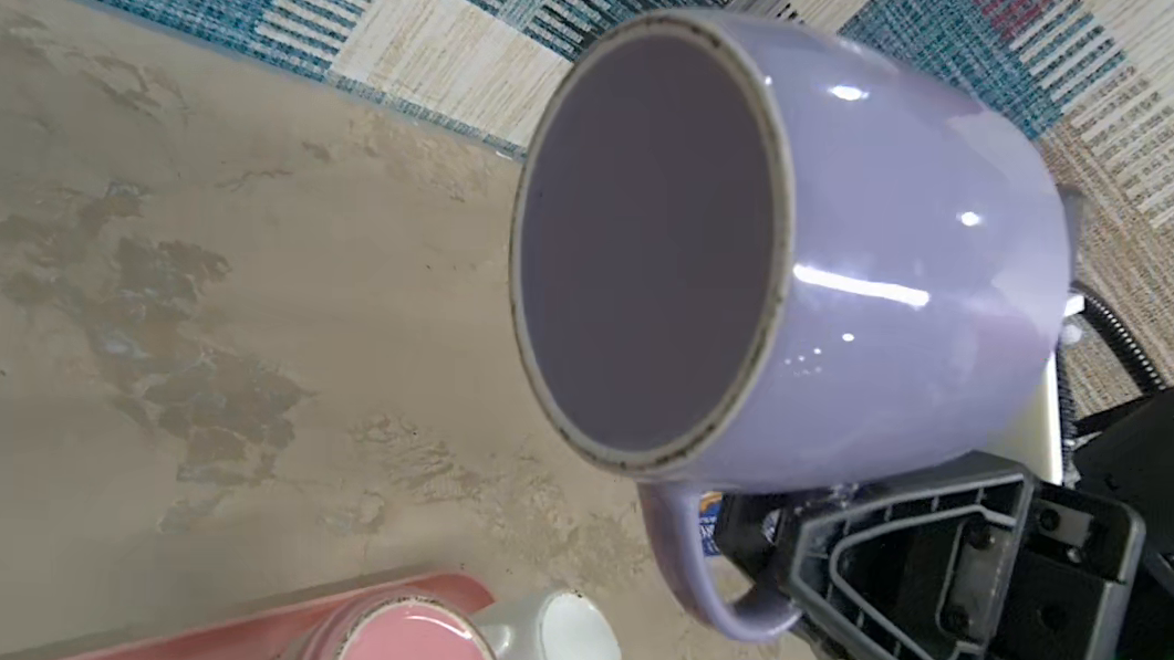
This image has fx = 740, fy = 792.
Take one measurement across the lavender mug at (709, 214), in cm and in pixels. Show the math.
Real span ≈ 10.1 cm
Opposite edges: (573, 68), (938, 461)
Apparent span = sqrt((938 - 573)^2 + (461 - 68)^2) = 536 px
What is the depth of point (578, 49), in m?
0.77
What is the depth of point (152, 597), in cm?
32.1
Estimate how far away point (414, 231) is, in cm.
59.9
